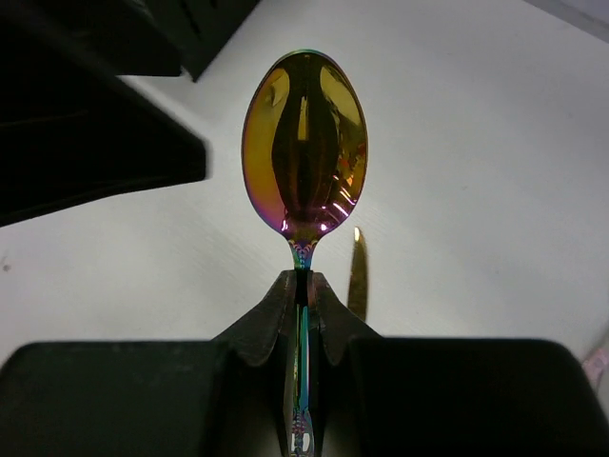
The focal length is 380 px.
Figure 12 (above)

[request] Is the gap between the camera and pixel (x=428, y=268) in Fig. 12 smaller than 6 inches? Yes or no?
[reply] No.
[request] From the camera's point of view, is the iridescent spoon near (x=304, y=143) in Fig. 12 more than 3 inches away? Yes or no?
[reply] Yes.
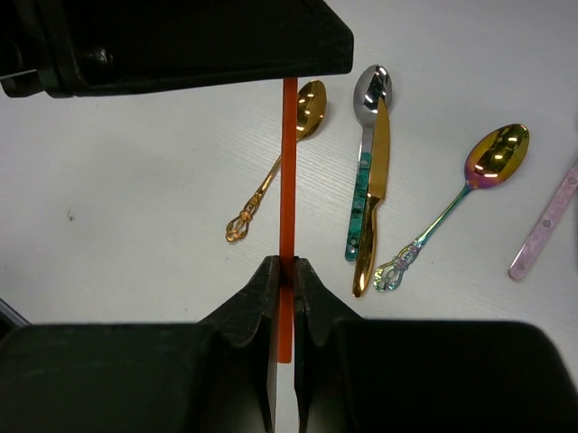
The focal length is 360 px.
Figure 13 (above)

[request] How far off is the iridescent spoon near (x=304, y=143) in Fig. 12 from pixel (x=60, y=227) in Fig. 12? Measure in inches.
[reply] 14.6 inches.
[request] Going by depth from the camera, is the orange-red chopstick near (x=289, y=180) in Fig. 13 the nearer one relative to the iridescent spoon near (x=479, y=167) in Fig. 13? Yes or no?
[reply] Yes.
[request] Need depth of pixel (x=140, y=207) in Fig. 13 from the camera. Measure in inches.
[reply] 17.4 inches.
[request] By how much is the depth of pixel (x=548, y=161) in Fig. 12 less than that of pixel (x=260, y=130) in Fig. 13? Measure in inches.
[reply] 2.7 inches.
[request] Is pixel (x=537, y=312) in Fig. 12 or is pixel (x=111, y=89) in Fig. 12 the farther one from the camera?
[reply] Pixel (x=537, y=312) in Fig. 12.
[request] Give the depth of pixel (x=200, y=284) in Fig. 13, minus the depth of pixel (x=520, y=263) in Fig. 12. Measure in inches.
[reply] 2.3 inches.
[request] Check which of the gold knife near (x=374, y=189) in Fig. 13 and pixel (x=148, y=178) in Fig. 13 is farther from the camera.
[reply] Pixel (x=148, y=178) in Fig. 13.
